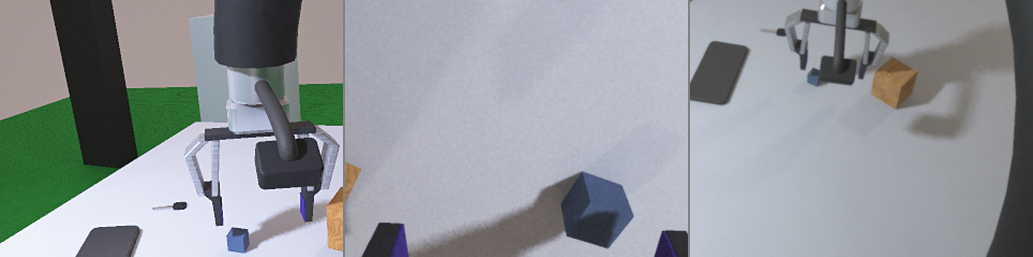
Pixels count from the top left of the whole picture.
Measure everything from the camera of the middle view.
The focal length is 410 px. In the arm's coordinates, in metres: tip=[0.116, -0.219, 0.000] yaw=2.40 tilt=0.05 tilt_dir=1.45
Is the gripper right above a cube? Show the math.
Cube: at (596, 211)
Where the gripper would land: (525, 180)
Offset right in the image ~ 0.027 m
Offset up in the image ~ 0.002 m
Image right, in the arm's axes = (cos(yaw), sin(yaw)) = (cos(2.40), sin(2.40)) = (-0.737, 0.675)
Image up, in the arm's axes = (-sin(yaw), cos(yaw)) = (-0.675, -0.737)
Move = offset right * image right + offset up * image up = 0.027 * (-0.737, 0.675) + 0.002 * (-0.675, -0.737) = (-0.021, 0.017) m
Target = tip + move = (0.116, -0.219) + (-0.021, 0.017) = (0.095, -0.202) m
Length of the move = sqrt((-0.021)**2 + 0.017**2) = 0.027 m
Lined up (within 0.02 m)? 0.027 >= 0.02, so no
